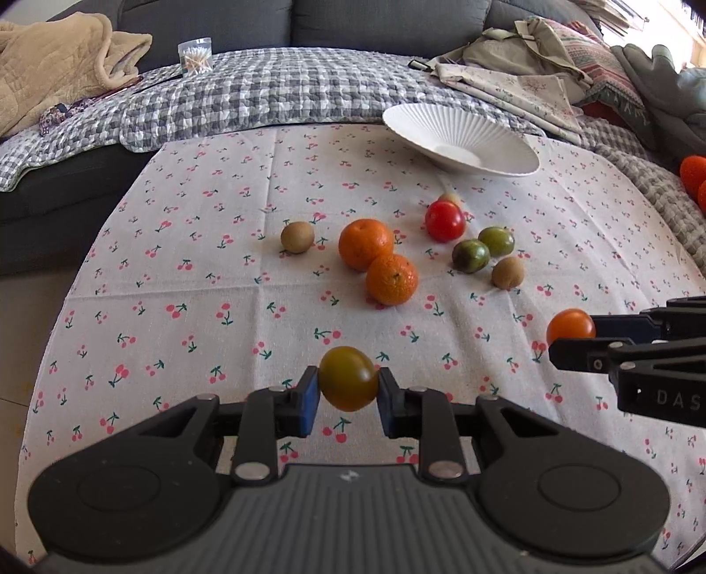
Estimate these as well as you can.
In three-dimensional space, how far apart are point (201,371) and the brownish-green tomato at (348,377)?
~113 mm
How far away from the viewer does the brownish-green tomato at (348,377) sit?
~141 mm
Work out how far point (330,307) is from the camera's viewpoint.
~236 mm
